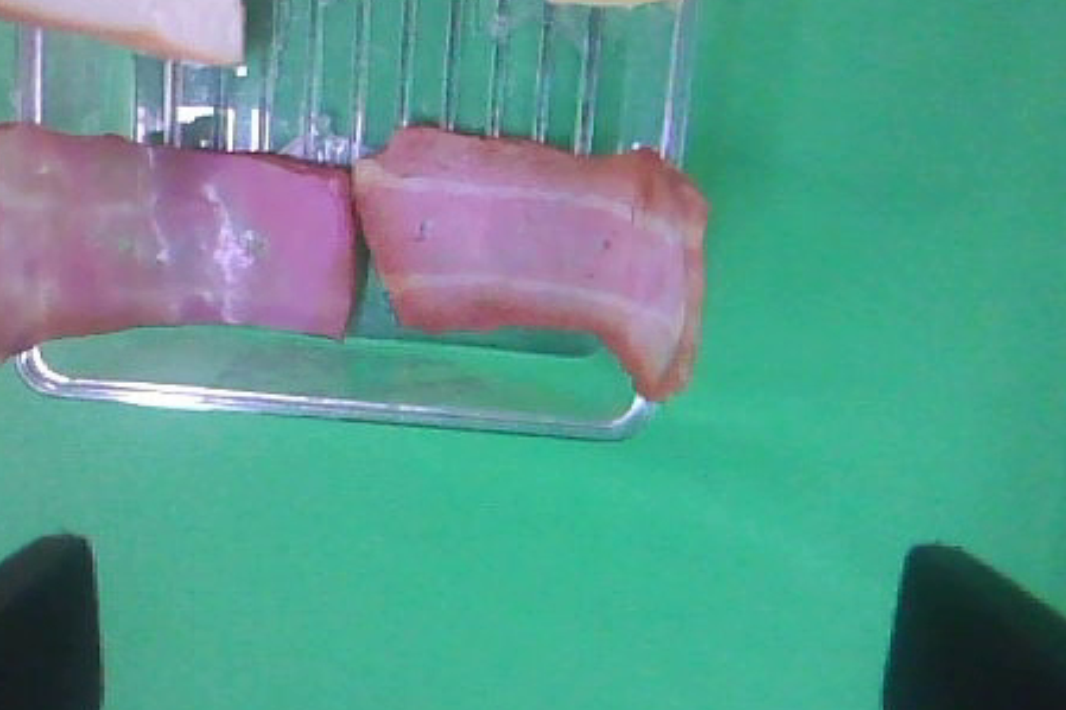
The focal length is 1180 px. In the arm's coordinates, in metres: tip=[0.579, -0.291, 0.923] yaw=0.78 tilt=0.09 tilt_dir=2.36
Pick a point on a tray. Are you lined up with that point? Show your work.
Tray: pixel (395, 8)
Going straight down, the gripper lands at: (485, 256)
Gap right in the picture ~ -0.022 m
Gap up in the picture ~ 0.056 m
Picture right, in the arm's axes = (cos(yaw), sin(yaw)) = (cos(0.78), sin(0.78)) = (0.711, 0.703)
Picture up, in the arm's axes = (-sin(yaw), cos(yaw)) = (-0.703, 0.711)
Move = gap right * picture right + gap up * picture up = -0.022 * (0.711, 0.703) + 0.056 * (-0.703, 0.711) = (-0.055, 0.024) m
Target = tip + move = (0.579, -0.291) + (-0.055, 0.024) = (0.524, -0.267) m
Distance to move = sqrt((-0.055)**2 + 0.024**2) = 0.060 m
Lined up (within 0.02 m)? 0.060 >= 0.02, so no
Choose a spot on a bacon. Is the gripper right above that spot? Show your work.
Bacon: pixel (96, 233)
Going straight down, the gripper lands at: (485, 256)
Gap right in the picture ~ -0.084 m
Gap up in the picture ~ 0.009 m
Picture right, in the arm's axes = (cos(yaw), sin(yaw)) = (cos(0.78), sin(0.78)) = (0.711, 0.703)
Picture up, in the arm's axes = (-sin(yaw), cos(yaw)) = (-0.703, 0.711)
Move = gap right * picture right + gap up * picture up = -0.084 * (0.711, 0.703) + 0.009 * (-0.703, 0.711) = (-0.066, -0.053) m
Target = tip + move = (0.579, -0.291) + (-0.066, -0.053) = (0.513, -0.344) m
Distance to move = sqrt((-0.066)**2 + (-0.053)**2) = 0.085 m
Lined up (within 0.02 m)? 0.085 >= 0.02, so no
